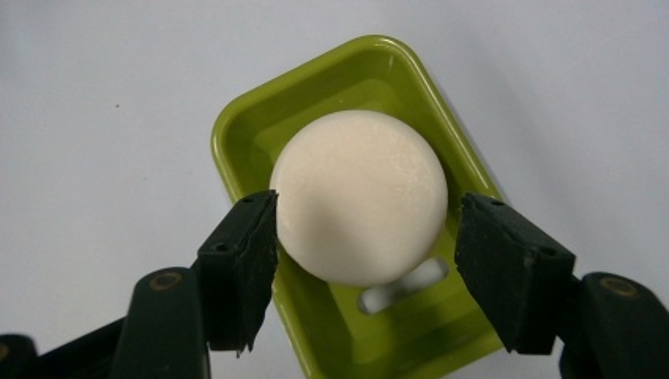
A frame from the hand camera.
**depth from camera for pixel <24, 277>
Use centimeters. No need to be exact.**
Its depth is about 18 cm.

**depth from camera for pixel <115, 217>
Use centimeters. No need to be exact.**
Its depth is about 18 cm.

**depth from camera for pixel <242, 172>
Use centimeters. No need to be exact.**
Its depth is about 14 cm.

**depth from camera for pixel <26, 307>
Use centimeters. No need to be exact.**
Its depth is about 17 cm.

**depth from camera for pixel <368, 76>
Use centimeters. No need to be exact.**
Its depth is about 15 cm.

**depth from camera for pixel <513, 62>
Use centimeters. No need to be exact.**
Its depth is about 17 cm.

